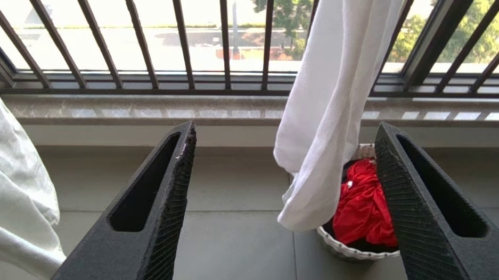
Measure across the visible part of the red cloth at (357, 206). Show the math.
True span ≈ 22.3 cm
Endpoints: (348, 169), (366, 240)
Span in the image = √((366 − 348)² + (240 − 169)²) = 73 px
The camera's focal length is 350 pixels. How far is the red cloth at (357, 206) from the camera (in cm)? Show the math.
Distance = focal length × true span ÷ span in the image = 350 × 22.3 ÷ 73 = 106.9 cm
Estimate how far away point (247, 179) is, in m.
1.432
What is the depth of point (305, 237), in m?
1.315
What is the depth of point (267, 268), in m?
1.267
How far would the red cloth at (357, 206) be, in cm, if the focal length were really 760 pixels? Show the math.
Distance = focal length × true span ÷ span in the image = 760 × 22.3 ÷ 73 = 232.2 cm
